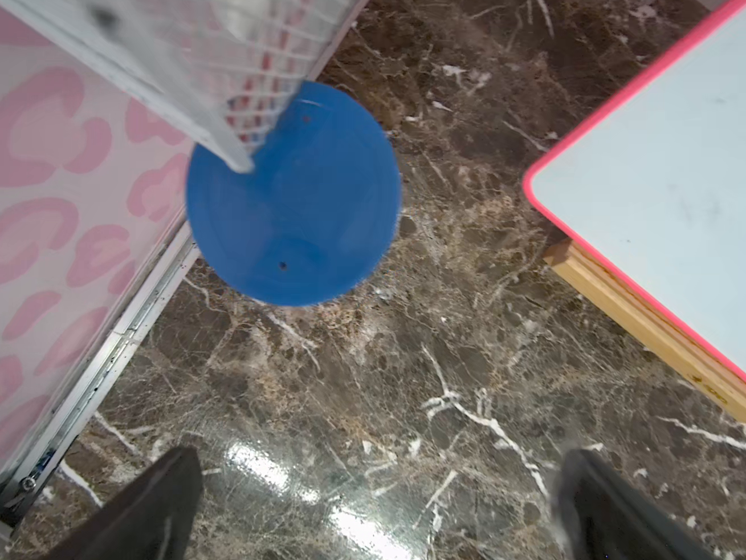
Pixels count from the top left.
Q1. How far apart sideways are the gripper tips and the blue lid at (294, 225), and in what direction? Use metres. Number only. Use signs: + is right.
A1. -0.026

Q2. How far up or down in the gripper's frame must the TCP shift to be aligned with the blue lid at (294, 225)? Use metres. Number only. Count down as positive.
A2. -0.041

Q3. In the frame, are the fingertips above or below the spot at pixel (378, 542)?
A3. above

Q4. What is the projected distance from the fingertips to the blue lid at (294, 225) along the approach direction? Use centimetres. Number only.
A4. 4.7

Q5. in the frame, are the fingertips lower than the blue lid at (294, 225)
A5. yes

